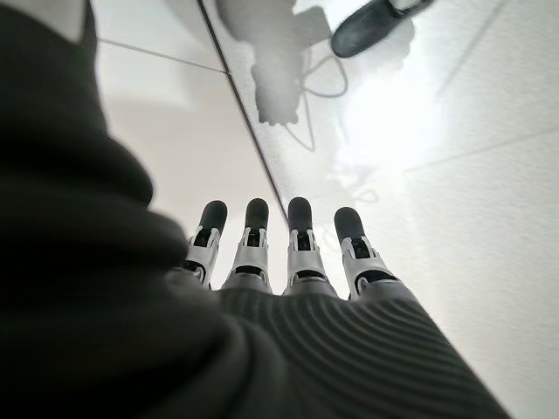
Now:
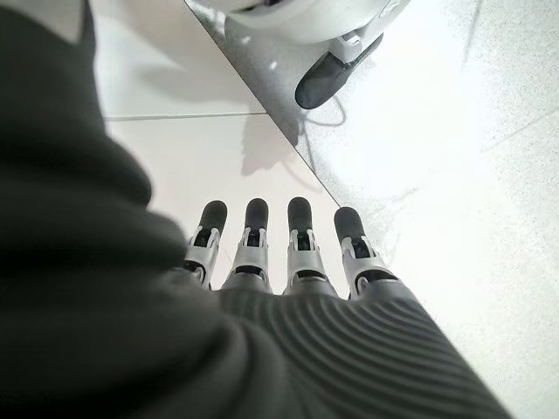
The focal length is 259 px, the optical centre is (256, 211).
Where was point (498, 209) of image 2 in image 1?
[402, 226]
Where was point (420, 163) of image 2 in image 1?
[353, 171]
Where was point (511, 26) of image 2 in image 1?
[459, 71]
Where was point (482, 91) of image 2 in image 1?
[418, 122]
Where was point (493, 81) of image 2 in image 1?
[430, 116]
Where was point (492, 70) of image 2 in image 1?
[431, 105]
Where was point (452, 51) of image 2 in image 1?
[404, 78]
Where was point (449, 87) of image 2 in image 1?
[393, 110]
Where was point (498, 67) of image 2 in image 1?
[437, 105]
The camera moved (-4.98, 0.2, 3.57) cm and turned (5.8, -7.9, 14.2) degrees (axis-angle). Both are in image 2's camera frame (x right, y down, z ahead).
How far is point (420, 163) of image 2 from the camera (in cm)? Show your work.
Match in image 1: (353, 171)
Lens distortion: small
Corrected for the turn = (353, 171) rotated by (-5.8, 7.9, -14.2) degrees = (383, 168)
Disparity in x = 383 - 420 = -37 px
Pixels from centre = 383 - 256 = 127 px
Depth = (focal length * move right - pixels from centre * move ahead) / disparity = (259 * (-4.98) - 127 * 3.57) / (-37) = (-1289.82 - 453.39) / (-37) = -1743.21 / (-37) = 47.1 cm
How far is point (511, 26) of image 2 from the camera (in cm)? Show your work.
Match in image 1: (459, 71)
Lens distortion: too large to triangulate
Depth by eye ≈ 37.3 cm
